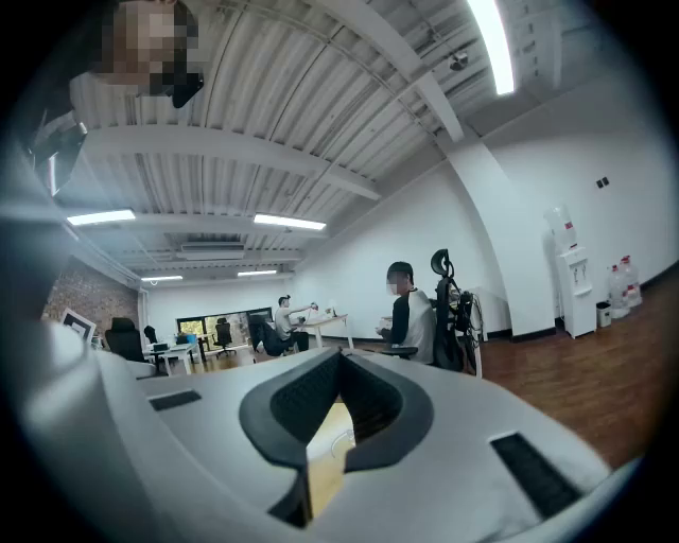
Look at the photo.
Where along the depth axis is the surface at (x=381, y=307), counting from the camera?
3.0 meters.
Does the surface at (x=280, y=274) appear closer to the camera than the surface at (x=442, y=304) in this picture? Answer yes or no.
No.
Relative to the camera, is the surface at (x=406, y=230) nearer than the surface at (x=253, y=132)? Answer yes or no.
No.
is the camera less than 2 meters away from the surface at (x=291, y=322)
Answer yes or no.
No.
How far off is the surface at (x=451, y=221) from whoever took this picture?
2.0 meters.
